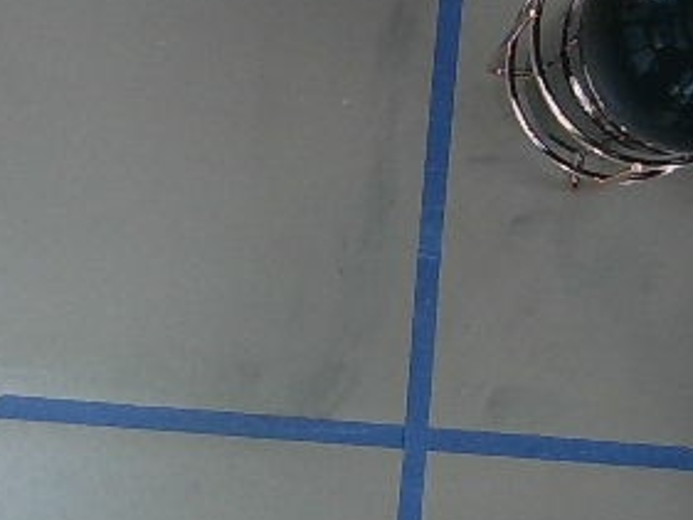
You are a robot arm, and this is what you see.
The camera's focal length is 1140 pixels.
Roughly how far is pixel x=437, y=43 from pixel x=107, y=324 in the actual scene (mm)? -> approximately 181 millimeters
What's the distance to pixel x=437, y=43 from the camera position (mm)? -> approximately 479 millimeters
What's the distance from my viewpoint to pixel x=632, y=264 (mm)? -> approximately 476 millimeters
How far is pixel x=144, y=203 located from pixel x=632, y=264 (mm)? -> approximately 206 millimeters
